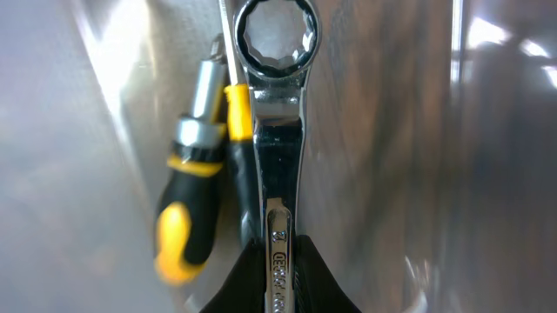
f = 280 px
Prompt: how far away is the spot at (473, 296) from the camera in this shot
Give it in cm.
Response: The depth is 15.8 cm.

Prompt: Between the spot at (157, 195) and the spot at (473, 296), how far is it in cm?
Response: Estimated: 18.8 cm.

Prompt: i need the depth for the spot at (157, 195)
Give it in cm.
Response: 16.1 cm, roughly.

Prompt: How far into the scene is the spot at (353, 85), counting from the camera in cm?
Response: Its depth is about 12.8 cm.

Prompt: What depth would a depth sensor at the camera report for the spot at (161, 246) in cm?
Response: It's about 13.1 cm away.

